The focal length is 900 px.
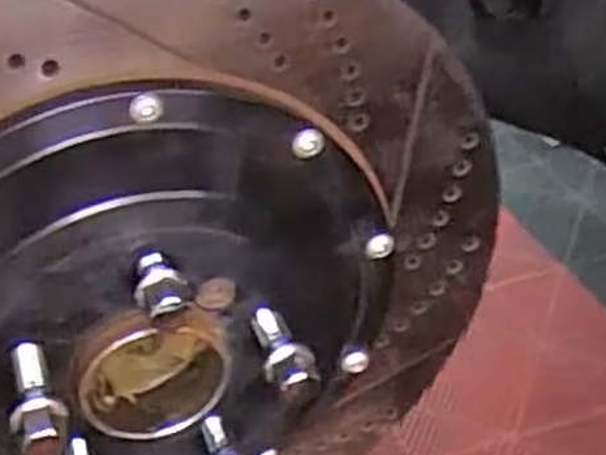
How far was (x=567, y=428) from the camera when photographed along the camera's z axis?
174.7cm

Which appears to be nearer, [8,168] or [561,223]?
[8,168]

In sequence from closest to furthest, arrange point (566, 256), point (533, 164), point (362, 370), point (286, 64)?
point (286, 64) → point (362, 370) → point (566, 256) → point (533, 164)

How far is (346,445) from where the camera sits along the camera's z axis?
53.0 cm

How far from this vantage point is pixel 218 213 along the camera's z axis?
36.2 cm

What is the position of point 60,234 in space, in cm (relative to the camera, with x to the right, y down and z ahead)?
(-9.4, 0.3, 34.1)

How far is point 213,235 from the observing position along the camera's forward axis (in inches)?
14.39

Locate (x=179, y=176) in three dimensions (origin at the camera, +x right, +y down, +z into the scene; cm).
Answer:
(-4.9, -2.0, 35.1)

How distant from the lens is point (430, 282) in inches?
18.73

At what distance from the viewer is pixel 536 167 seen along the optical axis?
7.409 feet

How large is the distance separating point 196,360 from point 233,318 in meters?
0.038

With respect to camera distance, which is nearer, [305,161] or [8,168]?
[8,168]

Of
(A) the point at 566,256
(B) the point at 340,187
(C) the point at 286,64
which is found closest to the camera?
(C) the point at 286,64

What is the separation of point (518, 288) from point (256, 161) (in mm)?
1678

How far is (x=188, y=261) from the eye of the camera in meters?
0.368

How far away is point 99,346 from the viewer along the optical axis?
1.226ft

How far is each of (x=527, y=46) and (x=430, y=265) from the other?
29.5 centimetres

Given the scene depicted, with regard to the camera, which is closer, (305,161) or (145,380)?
(305,161)

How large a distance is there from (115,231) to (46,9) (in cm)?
8.9

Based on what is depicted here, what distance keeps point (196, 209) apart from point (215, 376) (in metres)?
0.090

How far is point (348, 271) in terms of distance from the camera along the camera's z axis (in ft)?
1.417

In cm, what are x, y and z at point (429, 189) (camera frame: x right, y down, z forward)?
(5.8, -1.8, 43.6)

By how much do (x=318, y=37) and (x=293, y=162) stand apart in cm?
5.3
